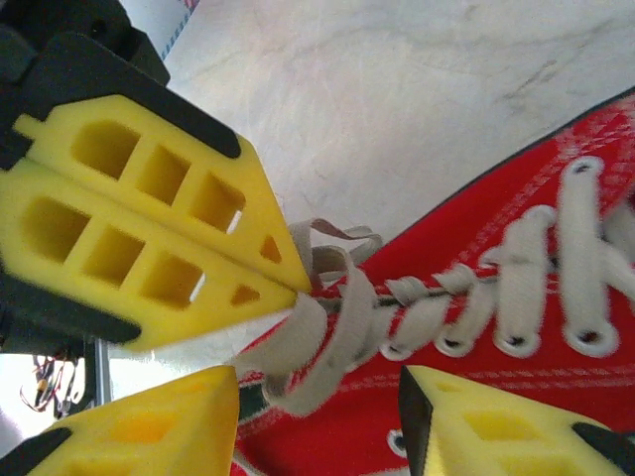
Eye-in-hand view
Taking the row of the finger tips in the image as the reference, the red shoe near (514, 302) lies above it.
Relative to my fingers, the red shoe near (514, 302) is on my right.
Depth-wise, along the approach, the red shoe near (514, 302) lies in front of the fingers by 1 cm.
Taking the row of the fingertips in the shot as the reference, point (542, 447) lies below it.
